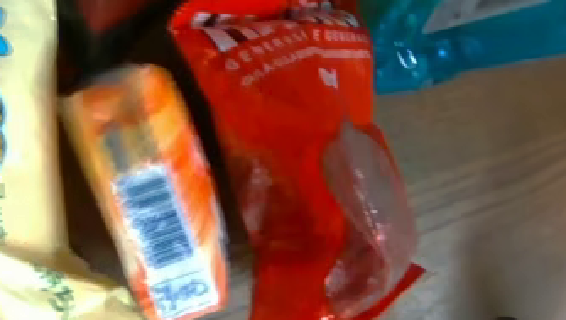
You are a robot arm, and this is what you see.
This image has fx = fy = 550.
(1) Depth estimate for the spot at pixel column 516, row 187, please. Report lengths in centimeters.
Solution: 32.2 cm
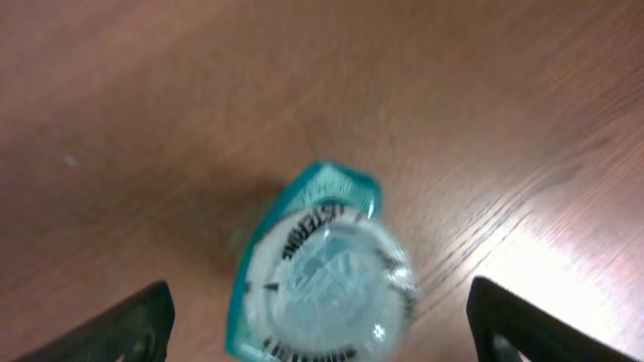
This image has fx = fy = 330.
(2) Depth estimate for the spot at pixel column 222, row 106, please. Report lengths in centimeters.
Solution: 23.6 cm
